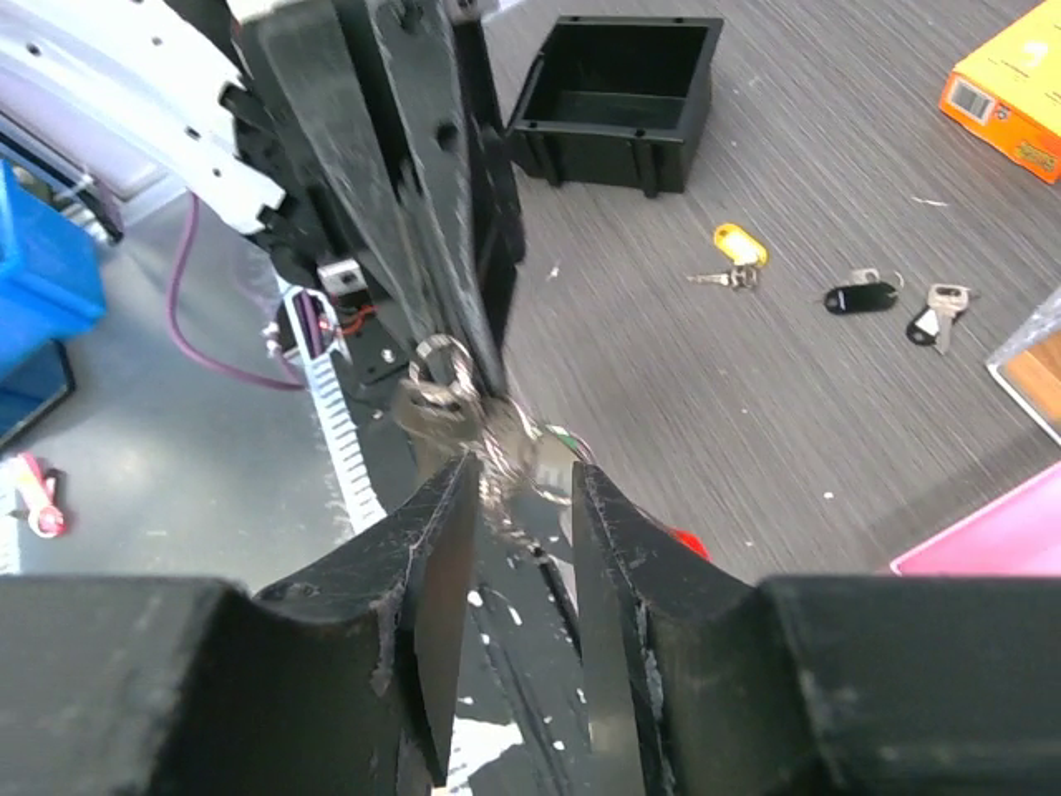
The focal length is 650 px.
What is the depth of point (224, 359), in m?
0.627
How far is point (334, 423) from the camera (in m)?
0.564
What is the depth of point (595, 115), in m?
0.599
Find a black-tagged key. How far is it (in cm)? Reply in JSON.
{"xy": [849, 299], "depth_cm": 47.2}
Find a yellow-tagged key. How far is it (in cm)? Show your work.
Position in the image: (735, 241)
Edges: (717, 228), (763, 266)
Size in pixels = √((763 − 717)² + (266 − 228)²) = 60 px
Actual size ≈ 4.9 cm
Depth = focal length × actual size ÷ size in pixels = 650 × 4.9 ÷ 60 = 53.1 cm
